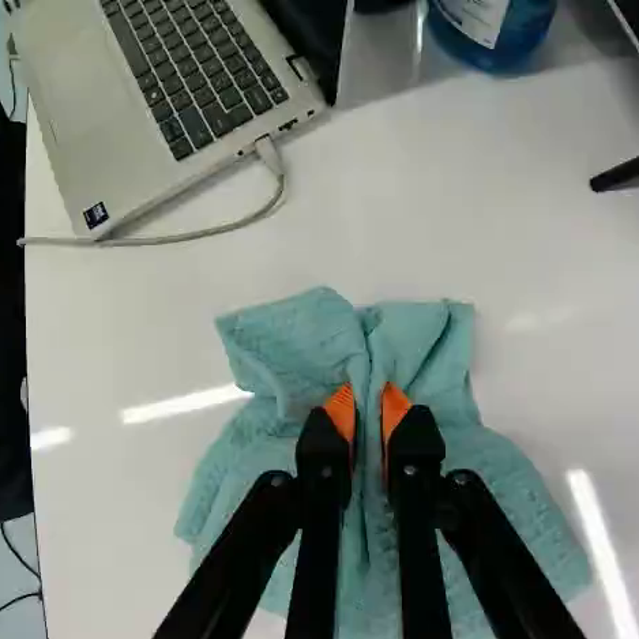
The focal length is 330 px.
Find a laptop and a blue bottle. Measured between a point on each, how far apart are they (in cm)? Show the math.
Laptop: at (154, 91), depth ≈ 26.9 cm
Blue bottle: at (493, 34), depth ≈ 22.8 cm
Offset in the image plane ≈ 26.9 cm
Depth offset = 26.9 - 22.8 = 4.1 cm
Distance = √(offset in the image plane² + depth offset²) = √(26.9² + 4.1²) = 27.2 cm
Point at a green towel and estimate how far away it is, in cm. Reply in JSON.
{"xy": [293, 348], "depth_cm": 19.4}
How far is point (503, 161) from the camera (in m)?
0.243
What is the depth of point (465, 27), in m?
0.237
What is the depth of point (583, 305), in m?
0.217
